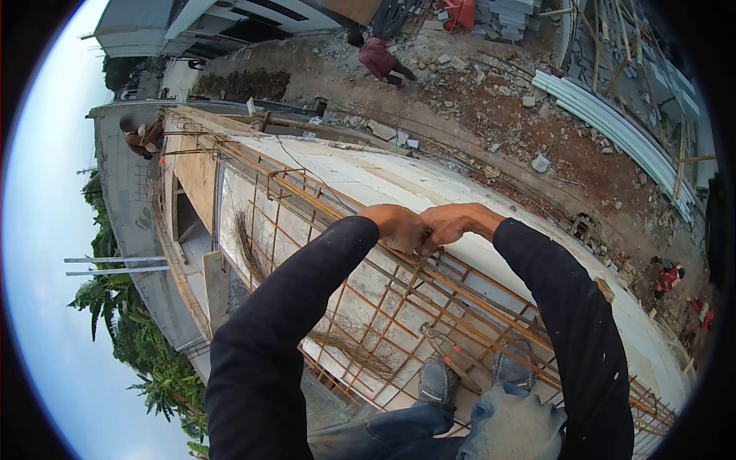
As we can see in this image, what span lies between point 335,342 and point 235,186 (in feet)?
2.408

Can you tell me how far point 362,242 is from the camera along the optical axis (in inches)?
10.63

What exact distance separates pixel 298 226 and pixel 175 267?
2.415 meters

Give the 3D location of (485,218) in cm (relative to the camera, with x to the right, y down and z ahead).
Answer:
(17.0, -2.0, 30.3)

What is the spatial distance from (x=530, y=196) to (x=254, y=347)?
4205mm

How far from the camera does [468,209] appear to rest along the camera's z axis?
0.327 meters

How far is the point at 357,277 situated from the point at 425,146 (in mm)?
4018

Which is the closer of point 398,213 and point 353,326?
point 398,213

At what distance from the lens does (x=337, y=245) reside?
0.254 m

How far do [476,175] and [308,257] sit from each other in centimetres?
411.1

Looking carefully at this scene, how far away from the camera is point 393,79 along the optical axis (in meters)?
3.960

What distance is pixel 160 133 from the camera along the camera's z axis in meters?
2.242

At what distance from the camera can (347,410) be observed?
253.5 cm

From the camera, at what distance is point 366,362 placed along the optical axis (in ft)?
1.958

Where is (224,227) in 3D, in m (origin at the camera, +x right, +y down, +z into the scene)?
(-0.683, -0.023, 1.004)

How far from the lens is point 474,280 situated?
1.419ft

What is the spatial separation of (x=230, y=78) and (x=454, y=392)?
37.063 ft

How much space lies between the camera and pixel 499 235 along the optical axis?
11.30 inches

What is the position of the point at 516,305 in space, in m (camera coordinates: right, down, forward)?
(0.296, 0.142, 0.378)
